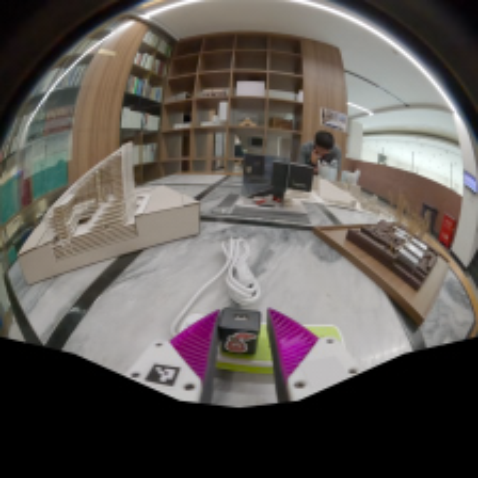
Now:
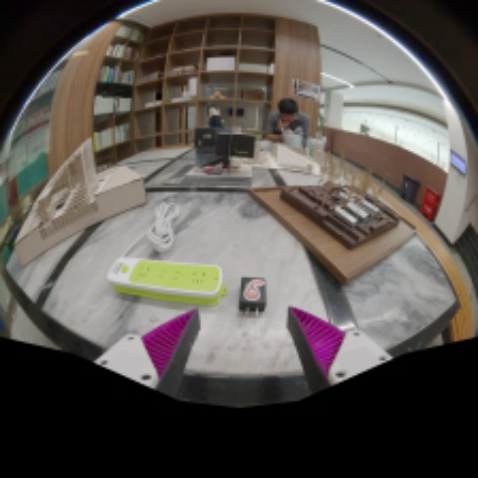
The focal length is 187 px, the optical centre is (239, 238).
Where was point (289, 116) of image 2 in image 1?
[324, 149]
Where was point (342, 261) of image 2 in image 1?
[416, 303]
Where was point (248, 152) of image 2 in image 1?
[306, 185]
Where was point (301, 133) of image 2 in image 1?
[336, 165]
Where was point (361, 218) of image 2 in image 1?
[419, 258]
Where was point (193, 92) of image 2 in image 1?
[223, 117]
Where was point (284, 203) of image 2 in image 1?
[352, 244]
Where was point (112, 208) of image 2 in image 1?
[156, 235]
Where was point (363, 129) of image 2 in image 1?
[381, 158]
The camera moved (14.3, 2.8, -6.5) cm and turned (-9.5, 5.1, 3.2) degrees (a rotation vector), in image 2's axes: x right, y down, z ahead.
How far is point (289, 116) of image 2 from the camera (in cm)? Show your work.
Match in image 1: (324, 149)
Lens distortion: too large to triangulate
Depth by eye ≈ 142.8 cm
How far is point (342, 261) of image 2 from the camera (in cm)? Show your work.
Match in image 1: (416, 303)
Lens distortion: too large to triangulate
Depth by eye ≈ 35.0 cm
